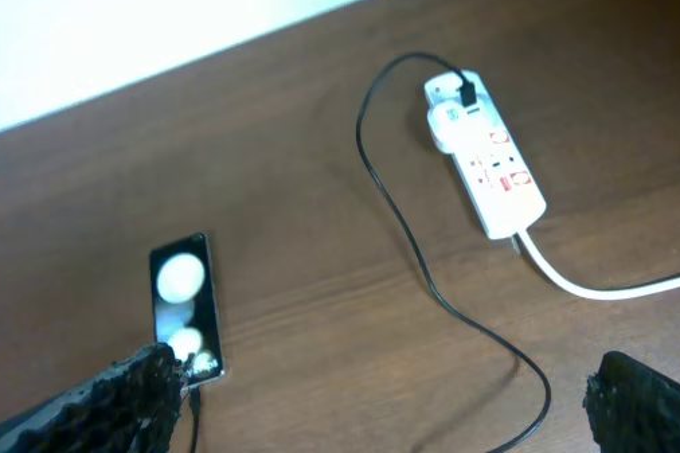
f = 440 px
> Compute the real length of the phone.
16.4 cm.
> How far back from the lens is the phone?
49.7 cm.
